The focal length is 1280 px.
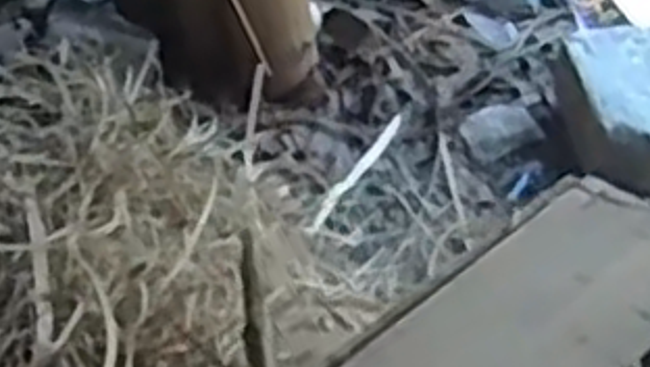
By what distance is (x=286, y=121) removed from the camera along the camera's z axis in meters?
1.305

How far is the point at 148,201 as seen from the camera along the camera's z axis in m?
1.069

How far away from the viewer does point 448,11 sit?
1.443m

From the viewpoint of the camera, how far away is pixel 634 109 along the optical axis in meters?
1.204

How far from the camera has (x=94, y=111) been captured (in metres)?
1.150

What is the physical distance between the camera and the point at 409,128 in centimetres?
131.7

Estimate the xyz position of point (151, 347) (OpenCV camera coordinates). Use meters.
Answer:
(-0.126, 0.118, 0.925)

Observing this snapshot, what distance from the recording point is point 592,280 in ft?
2.006

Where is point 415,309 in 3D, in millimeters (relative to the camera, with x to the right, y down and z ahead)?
(42, 59, 615)

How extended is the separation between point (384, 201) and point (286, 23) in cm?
20.3

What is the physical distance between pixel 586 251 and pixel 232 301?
383mm

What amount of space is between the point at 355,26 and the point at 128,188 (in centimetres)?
41.8

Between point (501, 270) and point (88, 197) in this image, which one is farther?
point (88, 197)

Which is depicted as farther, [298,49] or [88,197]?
[298,49]

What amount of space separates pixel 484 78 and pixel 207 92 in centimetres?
29.6

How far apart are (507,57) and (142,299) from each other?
23.33 inches

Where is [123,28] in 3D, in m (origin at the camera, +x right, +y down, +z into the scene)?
(-0.210, -0.162, 1.320)

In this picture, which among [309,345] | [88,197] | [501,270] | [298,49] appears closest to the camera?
[501,270]

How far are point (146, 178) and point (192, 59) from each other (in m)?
0.304

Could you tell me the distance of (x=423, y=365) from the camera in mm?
580

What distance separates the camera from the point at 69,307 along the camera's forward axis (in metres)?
0.957

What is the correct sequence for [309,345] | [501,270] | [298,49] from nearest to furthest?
1. [501,270]
2. [309,345]
3. [298,49]
